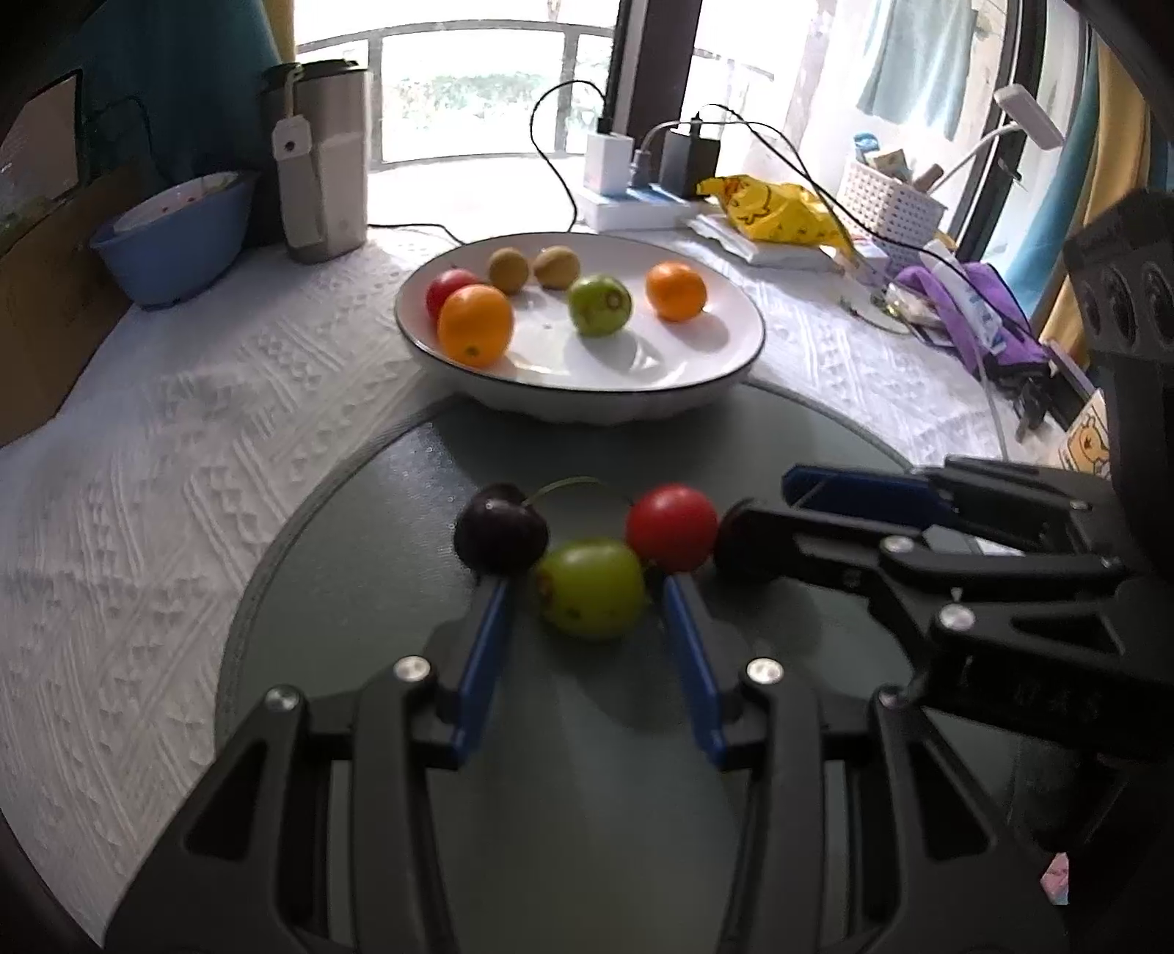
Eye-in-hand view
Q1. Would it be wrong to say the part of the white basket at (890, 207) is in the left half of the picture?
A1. Yes.

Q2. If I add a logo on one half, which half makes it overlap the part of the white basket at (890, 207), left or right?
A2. Right.

